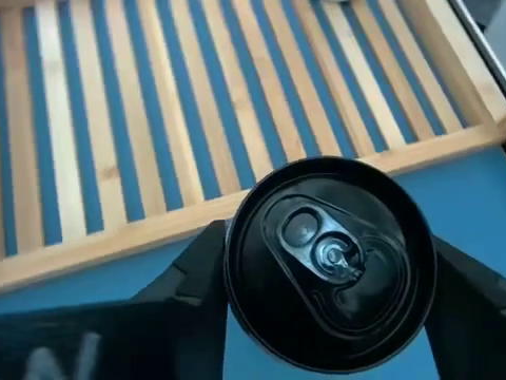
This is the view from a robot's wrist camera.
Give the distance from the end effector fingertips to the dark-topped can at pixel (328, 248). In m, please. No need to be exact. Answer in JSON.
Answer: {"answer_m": 0.02}
